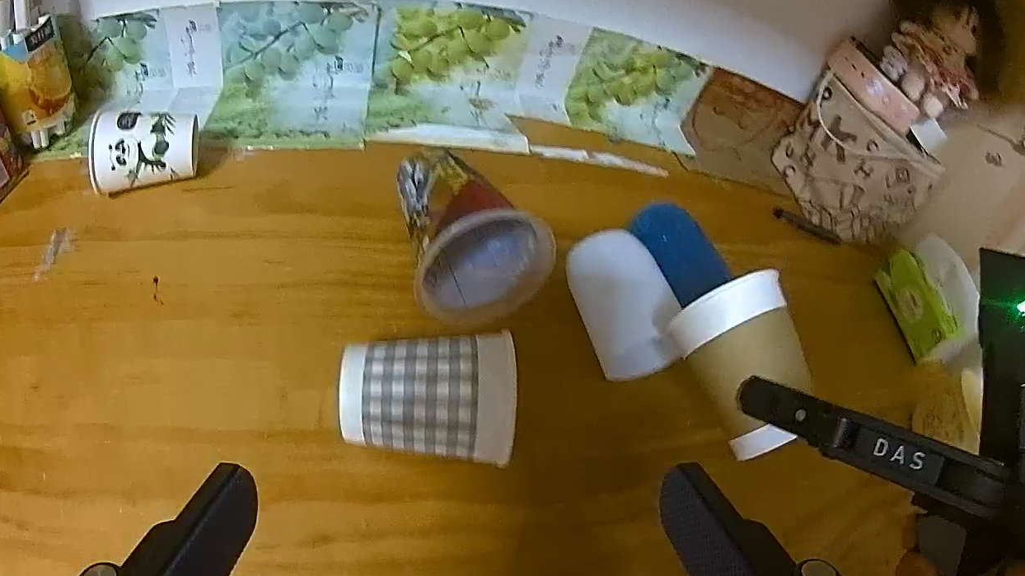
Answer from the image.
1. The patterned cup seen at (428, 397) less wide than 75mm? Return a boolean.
True
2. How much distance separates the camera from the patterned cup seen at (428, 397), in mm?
236
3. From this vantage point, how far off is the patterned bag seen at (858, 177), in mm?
425
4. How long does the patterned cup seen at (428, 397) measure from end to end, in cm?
8.5
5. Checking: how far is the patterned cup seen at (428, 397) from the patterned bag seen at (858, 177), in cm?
55.1
